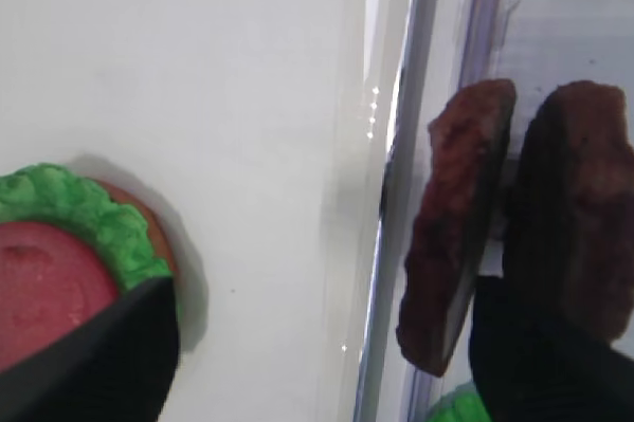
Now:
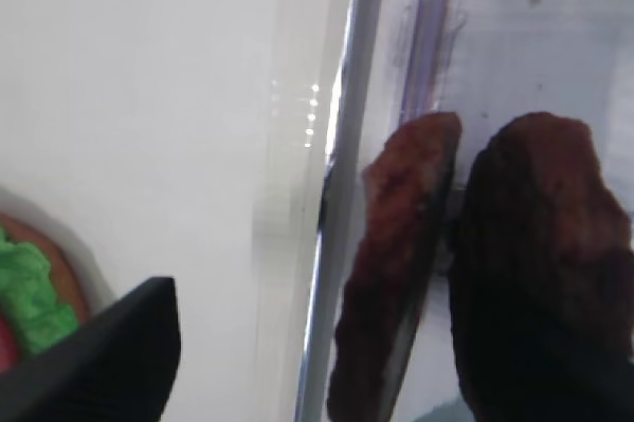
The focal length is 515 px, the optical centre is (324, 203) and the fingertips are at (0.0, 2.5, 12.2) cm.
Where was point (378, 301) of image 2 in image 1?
[444, 232]
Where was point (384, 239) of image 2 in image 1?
[449, 178]
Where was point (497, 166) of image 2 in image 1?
[543, 131]
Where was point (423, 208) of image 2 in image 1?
[484, 152]
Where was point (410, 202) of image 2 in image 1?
[471, 147]
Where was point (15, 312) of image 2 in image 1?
[117, 265]
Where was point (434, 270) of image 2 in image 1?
[490, 235]
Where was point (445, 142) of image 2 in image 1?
[501, 103]
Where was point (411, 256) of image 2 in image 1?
[473, 193]
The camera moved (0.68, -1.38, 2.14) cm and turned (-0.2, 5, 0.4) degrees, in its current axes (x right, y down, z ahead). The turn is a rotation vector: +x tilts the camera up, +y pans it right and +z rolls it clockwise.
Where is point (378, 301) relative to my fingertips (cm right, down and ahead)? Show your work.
Match in image 1: (444, 232)
Lens distortion: small
With the camera's turn undone = (444, 232) rotated by (0.2, -5, -0.4) degrees = (398, 229)
Shift in y = 229 − 301 = -72 px
Pixels from centre = 229 − 203 = 26 px
Depth = (focal length × move down − pixels from centre × move ahead) ÷ shift = (515 × (-1.38) − 26 × 2.14) ÷ (-72) = (-710.7 − 55.64) ÷ (-72) = -766.34 ÷ (-72) = 10.6 cm
Right of the camera = (x − centre x) × depth ÷ focal length = (378 − 324) × 10.6 ÷ 515 = 1.1 cm
Down from the camera = (y − centre y) × depth ÷ focal length = (301 − 203) × 10.6 ÷ 515 = 2.0 cm
Offset = (right, down, depth) − fingertips = (1.1, 2.0, 10.6) − (0.0, 2.5, 12.2) = (1.1, -0.5, -1.6) cm
Is that point where the fingertips would close? maybe
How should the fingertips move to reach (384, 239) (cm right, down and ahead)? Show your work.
Match in image 1: (449, 178)
Lens distortion: small
With the camera's turn undone = (449, 178) rotated by (0.2, -5, -0.4) degrees = (402, 176)
Shift in y = 176 − 239 = -63 px
Pixels from centre = 176 − 203 = -27 px
Depth = (focal length × move down − pixels from centre × move ahead) ÷ shift = (515 × (-1.38) − (-27) × 2.14) ÷ (-63) = (-710.7 − (-57.78)) ÷ (-63) = -652.92 ÷ (-63) = 10.4 cm
Right of the camera = (x − centre x) × depth ÷ focal length = (384 − 324) × 10.4 ÷ 515 = 1.2 cm
Down from the camera = (y − centre y) × depth ÷ focal length = (239 − 203) × 10.4 ÷ 515 = 0.7 cm
Offset = (right, down, depth) − fingertips = (1.2, 0.7, 10.4) − (0.0, 2.5, 12.2) = (1.2, -1.8, -1.8) cm
Is that point where the fingertips would close? no
